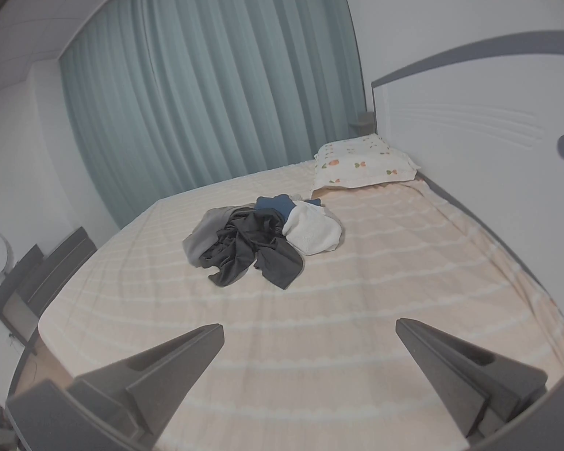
1. The surface at (332, 122) is how far from the camera?
145.2 cm
2. Depth estimate for the surface at (247, 371), please.
26.5 cm
3. Quick one: the surface at (416, 103) nearer the lens than the surface at (278, 77)? True or false?
true
4. From the camera's point of view, is the surface at (243, 309) or the surface at (374, 160) farther away?
the surface at (374, 160)
5. Give me the range from the camera to the surface at (453, 175).
41.3 cm
